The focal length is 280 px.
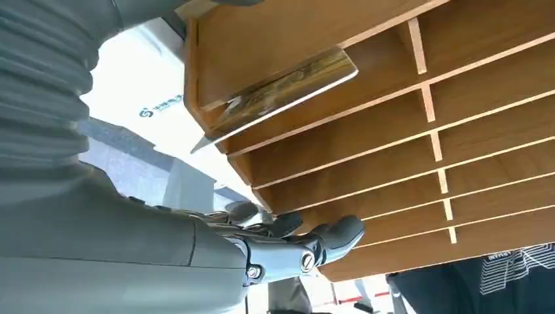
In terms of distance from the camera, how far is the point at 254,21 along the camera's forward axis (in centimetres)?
13.9

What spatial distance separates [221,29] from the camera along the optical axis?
149 mm

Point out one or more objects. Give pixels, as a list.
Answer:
- card (281, 91)

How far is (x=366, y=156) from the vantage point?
167mm

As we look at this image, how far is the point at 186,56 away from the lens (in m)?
0.145

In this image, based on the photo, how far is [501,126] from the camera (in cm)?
14.0

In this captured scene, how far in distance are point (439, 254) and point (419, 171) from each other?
8.2 centimetres

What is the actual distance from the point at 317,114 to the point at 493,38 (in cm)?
7.6

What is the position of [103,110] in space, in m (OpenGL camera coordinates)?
(-0.117, 0.032, -0.188)

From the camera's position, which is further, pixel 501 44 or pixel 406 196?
pixel 406 196

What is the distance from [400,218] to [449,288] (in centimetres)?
65.5

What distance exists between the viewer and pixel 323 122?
0.133m

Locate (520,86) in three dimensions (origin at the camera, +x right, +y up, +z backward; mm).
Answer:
(105, 31, -122)

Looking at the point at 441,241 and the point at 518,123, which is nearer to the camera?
the point at 518,123

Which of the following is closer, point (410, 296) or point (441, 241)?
point (441, 241)

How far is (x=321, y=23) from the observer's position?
117mm

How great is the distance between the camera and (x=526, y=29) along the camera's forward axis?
0.351 feet

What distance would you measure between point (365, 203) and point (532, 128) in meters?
0.091
